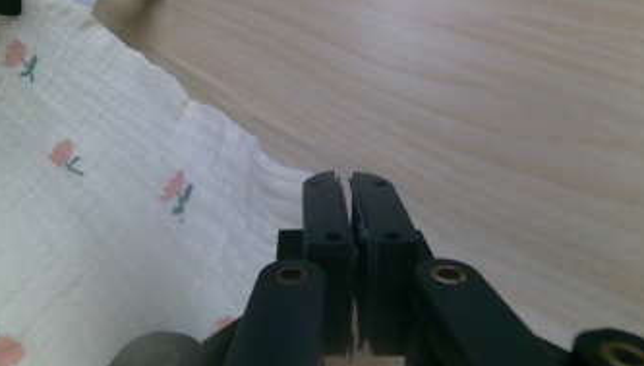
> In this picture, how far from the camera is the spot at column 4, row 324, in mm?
166 mm.
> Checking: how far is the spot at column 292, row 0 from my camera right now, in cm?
25.3 cm, roughly.
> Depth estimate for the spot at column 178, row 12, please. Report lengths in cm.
I'd estimate 27.5 cm.
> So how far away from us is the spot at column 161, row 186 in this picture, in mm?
187 mm or so.
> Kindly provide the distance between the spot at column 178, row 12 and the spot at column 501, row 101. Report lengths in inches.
Estimated: 8.3 in.
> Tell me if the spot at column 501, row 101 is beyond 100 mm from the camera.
yes
